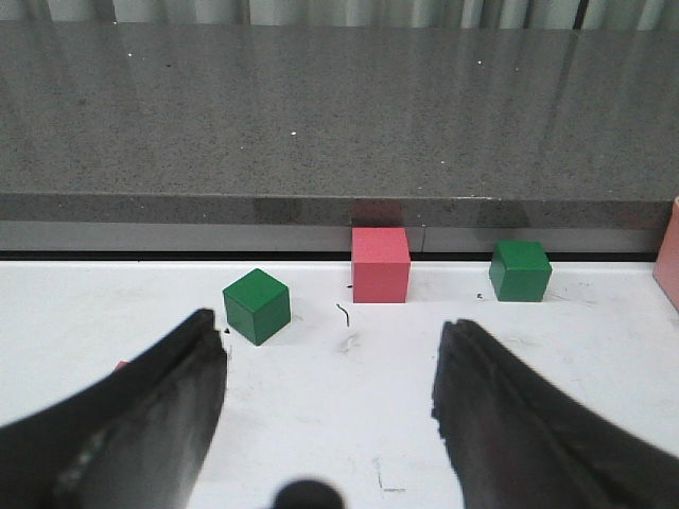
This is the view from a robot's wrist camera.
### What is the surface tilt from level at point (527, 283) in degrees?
89 deg.

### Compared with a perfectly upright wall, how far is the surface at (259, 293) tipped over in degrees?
89 deg.

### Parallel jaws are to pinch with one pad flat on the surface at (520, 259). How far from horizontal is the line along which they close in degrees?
89 deg.

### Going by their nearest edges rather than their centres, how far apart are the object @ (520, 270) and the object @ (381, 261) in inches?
3.8 inches.

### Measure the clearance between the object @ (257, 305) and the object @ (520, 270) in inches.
8.8 inches.

